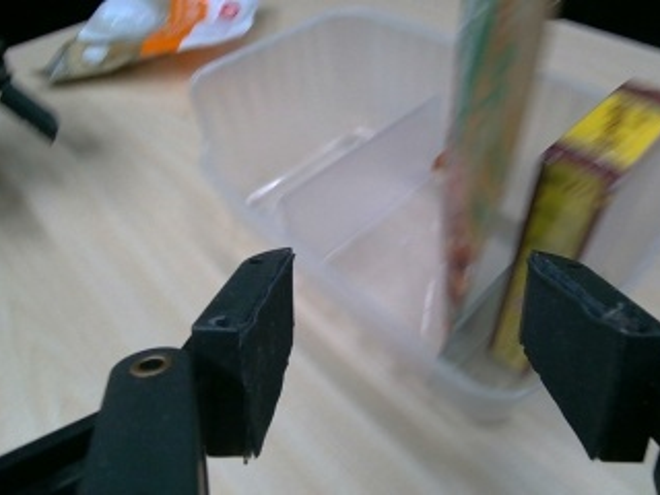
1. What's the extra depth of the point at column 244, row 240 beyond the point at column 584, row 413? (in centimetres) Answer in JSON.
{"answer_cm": 22.1}
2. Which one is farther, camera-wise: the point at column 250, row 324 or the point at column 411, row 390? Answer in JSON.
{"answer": "point at column 411, row 390"}
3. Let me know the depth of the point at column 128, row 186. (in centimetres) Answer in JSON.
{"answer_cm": 34.1}
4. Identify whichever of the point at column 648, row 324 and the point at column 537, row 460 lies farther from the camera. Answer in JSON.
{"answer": "point at column 537, row 460"}
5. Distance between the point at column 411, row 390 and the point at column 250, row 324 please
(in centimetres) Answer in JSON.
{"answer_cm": 16.9}
